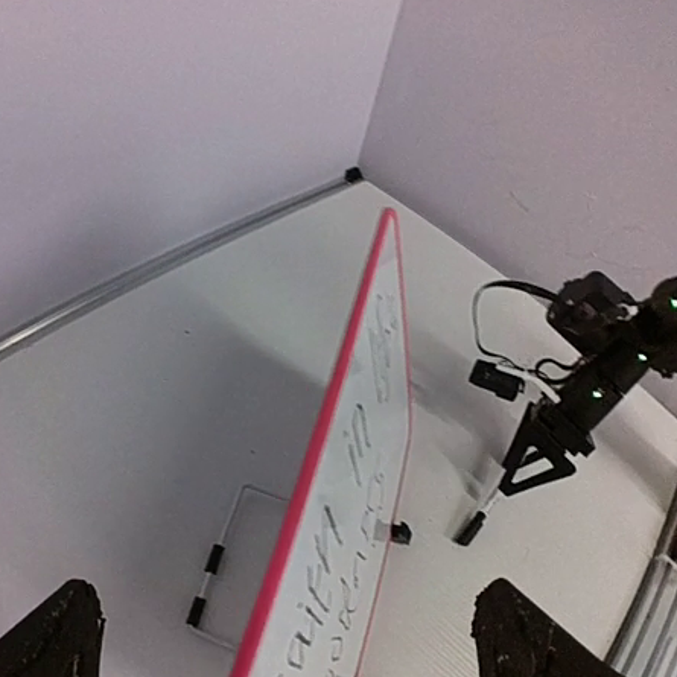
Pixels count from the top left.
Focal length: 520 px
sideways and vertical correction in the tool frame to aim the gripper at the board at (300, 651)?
0.3 centimeters to the right; 13.5 centimeters down

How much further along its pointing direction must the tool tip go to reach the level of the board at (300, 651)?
~7.0 centimeters

